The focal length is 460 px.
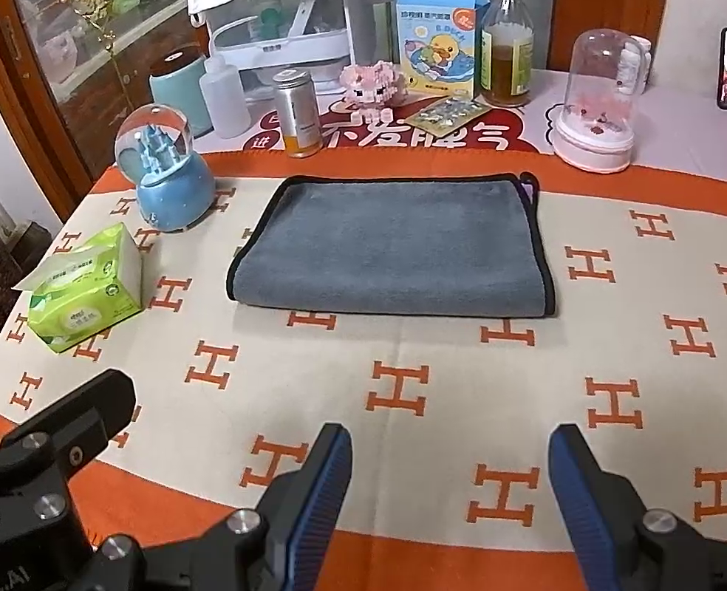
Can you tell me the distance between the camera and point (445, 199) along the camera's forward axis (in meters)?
0.466

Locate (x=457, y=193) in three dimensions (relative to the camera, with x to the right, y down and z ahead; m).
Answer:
(0.099, -0.110, 0.471)

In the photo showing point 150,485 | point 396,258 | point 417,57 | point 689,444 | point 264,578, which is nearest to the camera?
point 264,578

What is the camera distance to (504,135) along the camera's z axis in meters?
0.556

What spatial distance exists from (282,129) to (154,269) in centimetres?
23.6

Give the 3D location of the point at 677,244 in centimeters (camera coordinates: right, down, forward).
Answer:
(33.0, -5.9, 39.6)

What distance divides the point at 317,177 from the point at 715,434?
48.4cm

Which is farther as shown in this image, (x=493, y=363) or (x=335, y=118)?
(x=335, y=118)

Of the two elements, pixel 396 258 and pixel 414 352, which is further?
pixel 396 258

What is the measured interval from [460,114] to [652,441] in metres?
0.489

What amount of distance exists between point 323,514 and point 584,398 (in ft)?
0.938

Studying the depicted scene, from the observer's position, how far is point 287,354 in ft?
1.273

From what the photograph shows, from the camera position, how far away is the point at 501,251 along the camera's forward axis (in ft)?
1.320

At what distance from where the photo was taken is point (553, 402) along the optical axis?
319 mm

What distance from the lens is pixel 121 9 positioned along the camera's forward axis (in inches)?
52.05

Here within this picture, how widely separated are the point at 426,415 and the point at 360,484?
0.073 meters

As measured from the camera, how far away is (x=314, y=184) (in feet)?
1.690

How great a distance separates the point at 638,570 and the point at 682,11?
856mm

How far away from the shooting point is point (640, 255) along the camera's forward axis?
394 mm

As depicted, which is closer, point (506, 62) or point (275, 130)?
point (506, 62)

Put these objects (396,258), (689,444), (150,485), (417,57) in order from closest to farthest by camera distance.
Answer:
(689,444)
(150,485)
(396,258)
(417,57)

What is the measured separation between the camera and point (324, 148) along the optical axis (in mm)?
587

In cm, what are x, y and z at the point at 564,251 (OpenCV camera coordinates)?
(19.6, -4.5, 41.2)
